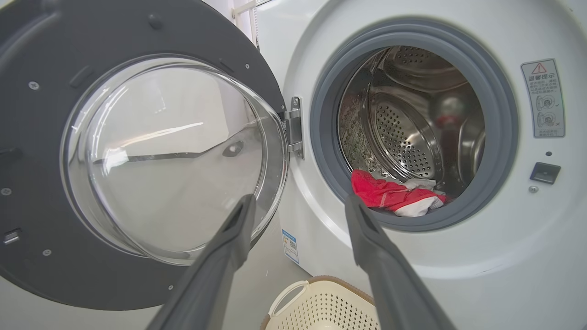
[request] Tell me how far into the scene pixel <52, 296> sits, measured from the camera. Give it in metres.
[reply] 0.244 metres
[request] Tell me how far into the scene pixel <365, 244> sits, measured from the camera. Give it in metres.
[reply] 0.080 metres
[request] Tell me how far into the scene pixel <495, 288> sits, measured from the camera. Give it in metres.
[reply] 0.303 metres
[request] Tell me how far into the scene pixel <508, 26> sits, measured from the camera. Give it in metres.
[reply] 0.220 metres
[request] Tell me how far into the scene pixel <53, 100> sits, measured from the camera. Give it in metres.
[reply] 0.218 metres
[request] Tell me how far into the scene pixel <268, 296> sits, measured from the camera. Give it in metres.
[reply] 0.662 metres
